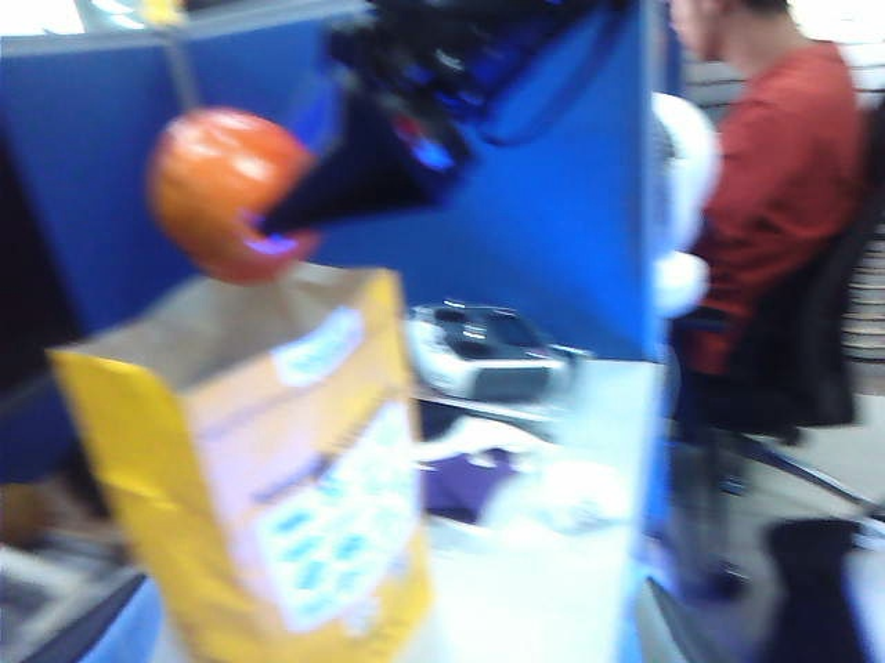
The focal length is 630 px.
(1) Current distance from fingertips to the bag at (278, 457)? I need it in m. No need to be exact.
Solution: Estimated at 0.22 m.
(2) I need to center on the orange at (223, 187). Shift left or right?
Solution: For the orange at (223, 187), it's left.
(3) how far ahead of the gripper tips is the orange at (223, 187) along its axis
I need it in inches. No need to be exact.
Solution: Close to 8 in.
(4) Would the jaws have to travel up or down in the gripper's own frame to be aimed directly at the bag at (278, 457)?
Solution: Move the gripper down.
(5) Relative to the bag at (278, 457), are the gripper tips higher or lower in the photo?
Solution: The gripper tips are lower in the photo.
